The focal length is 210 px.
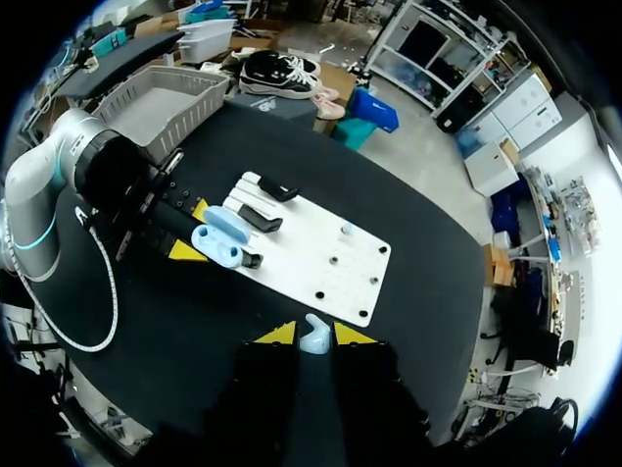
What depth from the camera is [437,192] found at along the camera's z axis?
1.679m

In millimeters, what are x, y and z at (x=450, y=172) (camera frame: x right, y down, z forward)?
(1568, -723, 1892)

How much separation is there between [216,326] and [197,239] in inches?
6.58

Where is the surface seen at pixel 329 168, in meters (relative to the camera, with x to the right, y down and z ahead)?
(0.037, -0.132, 0.403)

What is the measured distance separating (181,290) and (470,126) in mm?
3358

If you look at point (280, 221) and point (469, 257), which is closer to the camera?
point (280, 221)

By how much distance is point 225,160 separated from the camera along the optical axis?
349 mm

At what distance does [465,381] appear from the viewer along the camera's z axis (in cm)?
32.6

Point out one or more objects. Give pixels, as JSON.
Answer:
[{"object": "earbud", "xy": [313, 337]}]

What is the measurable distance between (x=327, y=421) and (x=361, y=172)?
19.42 inches

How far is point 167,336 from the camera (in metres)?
0.230

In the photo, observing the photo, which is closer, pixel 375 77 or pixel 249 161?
pixel 249 161

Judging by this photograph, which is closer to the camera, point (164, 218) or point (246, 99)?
point (164, 218)

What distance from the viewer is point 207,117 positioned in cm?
37.2

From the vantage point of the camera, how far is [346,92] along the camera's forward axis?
0.930m

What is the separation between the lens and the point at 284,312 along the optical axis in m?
0.291

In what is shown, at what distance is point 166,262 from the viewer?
26.6 cm

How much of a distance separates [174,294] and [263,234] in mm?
172
